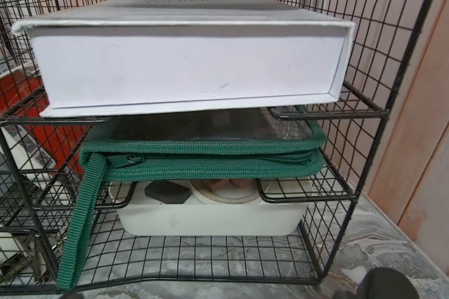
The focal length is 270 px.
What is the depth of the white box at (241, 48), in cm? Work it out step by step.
Physical size: about 16.4 cm
Opposite edges: (36, 59), (352, 43)
Size in pixels = sqrt((352 - 36)^2 + (59 - 43)^2) = 316 px
Depth = focal length * physical size / size in pixels = 270 * 16.4 / 316 = 14.0 cm
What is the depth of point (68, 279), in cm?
16.4
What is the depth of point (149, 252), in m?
0.258
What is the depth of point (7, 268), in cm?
23.0
